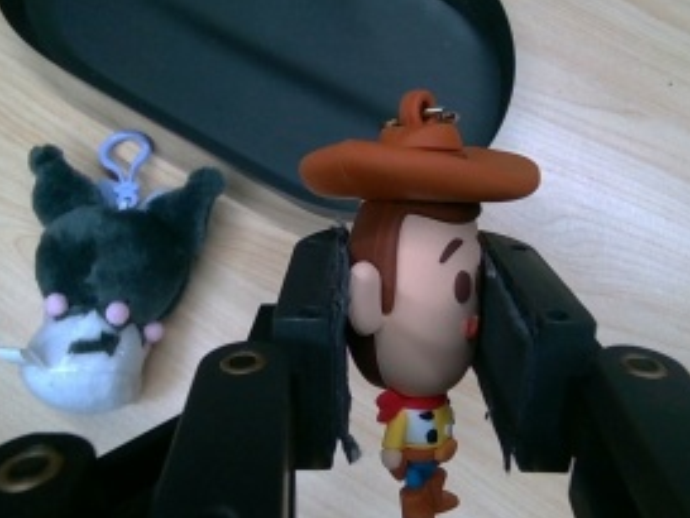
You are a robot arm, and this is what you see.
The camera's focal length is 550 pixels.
[request] is the camera less than 39 centimeters away from point column 398, row 16
[reply] Yes.
[request] Which is farther from the spot the photo was taken from, the cowboy toy at column 413, row 296 or point column 352, row 375?
[reply] point column 352, row 375
[request] Work out how far point column 521, row 382 is from the cowboy toy at column 413, row 296. I need it in centimetres. Just the number.
[reply] 2.3
